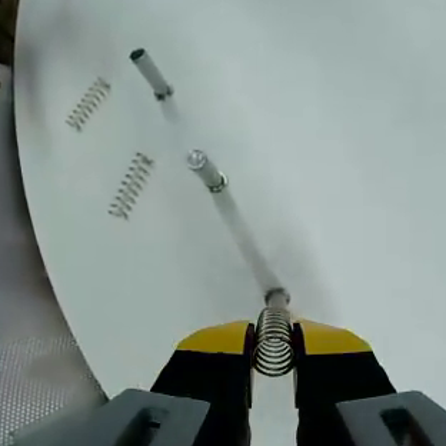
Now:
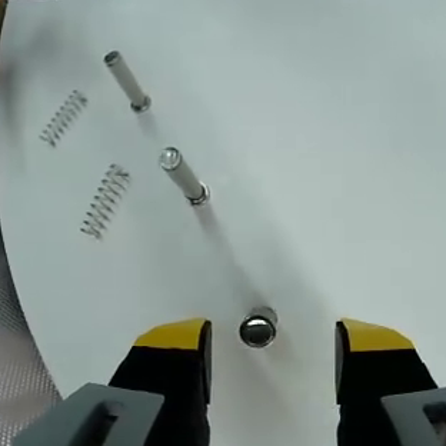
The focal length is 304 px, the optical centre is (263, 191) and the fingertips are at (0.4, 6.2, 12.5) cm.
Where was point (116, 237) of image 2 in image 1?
[141, 219]
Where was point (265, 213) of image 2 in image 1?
[279, 203]
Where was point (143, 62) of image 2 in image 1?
[165, 50]
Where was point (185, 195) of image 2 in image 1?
[205, 183]
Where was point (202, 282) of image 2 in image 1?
[219, 264]
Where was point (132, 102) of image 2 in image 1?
[155, 91]
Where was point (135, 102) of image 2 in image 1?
[158, 91]
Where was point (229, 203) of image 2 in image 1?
[247, 192]
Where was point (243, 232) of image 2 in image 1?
[259, 219]
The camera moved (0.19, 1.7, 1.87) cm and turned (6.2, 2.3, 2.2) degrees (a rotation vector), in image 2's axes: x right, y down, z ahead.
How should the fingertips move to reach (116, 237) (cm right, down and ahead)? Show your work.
Match in image 1: (141, 219)
Lens distortion: too large to triangulate
Depth by eye: about 18.9 cm
Right of the camera: about -10.1 cm
Down from the camera: about 3.2 cm
Offset = (right, down, depth) - fingertips = (-10.1, 3.2, 18.9) - (0.4, 6.2, 12.5) = (-10.5, -3.0, 6.4) cm
Between the fingers? no
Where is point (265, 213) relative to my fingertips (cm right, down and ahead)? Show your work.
Match in image 1: (279, 203)
Lens distortion: small
Without the rotation = (279, 203) rotated by (-6.2, -2.3, -2.2) degrees = (268, 236)
Parallax in y = 236 - 213 = 23 px
Pixels from centre = 236 - 191 = 45 px
Depth = (focal length * move down - pixels from centre * move ahead) / parallax = (304 * 1.7 - 45 * 1.87) / 23 = (516.8 - 84.15) / 23 = 432.65 / 23 = 18.8 cm
Right of the camera = (x - centre x) * depth / focal length = (265 - 263) * 18.8 / 304 = 0.1 cm
Down from the camera = (y - centre y) * depth / focal length = (213 - 191) * 18.8 / 304 = 1.4 cm
Offset = (right, down, depth) - fingertips = (0.1, 1.4, 18.8) - (0.4, 6.2, 12.5) = (-0.3, -4.8, 6.3) cm
Between the fingers? no
